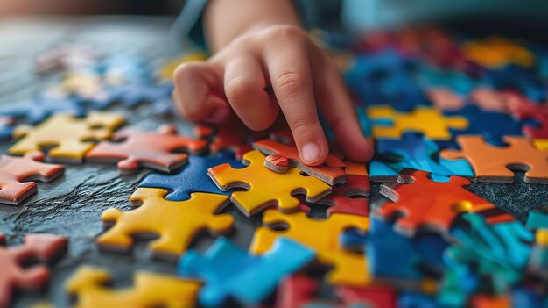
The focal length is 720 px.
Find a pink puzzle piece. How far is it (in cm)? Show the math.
Position in the image: (146, 149)
Edge pixels: (86, 155), (207, 145)
Span in pixels = √((207 − 86)² + (155 − 145)²) = 121 px
True span ≈ 4.1 cm
Distance = focal length × true span ÷ span in pixels = 720 × 4.1 ÷ 121 = 24.4 cm
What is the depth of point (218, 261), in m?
0.187
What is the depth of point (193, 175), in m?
0.227
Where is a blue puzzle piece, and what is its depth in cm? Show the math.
Position in the image: (190, 178)
Edge pixels: (138, 186), (243, 165)
Span in pixels = √((243 − 138)² + (186 − 165)²) = 107 px
True span ≈ 3.3 cm
Distance = focal length × true span ÷ span in pixels = 720 × 3.3 ÷ 107 = 22.2 cm
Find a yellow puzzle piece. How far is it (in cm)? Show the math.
Position in the image: (165, 221)
Edge pixels: (97, 239), (228, 214)
Span in pixels = √((228 − 97)² + (239 − 214)²) = 133 px
True span ≈ 3.7 cm
Distance = focal length × true span ÷ span in pixels = 720 × 3.7 ÷ 133 = 20.0 cm
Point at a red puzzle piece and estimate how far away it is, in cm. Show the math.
Position in the image: (428, 201)
Edge pixels: (375, 209), (492, 204)
Span in pixels = √((492 − 375)² + (209 − 204)²) = 117 px
True span ≈ 3.4 cm
Distance = focal length × true span ÷ span in pixels = 720 × 3.4 ÷ 117 = 20.9 cm
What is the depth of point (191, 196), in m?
0.216
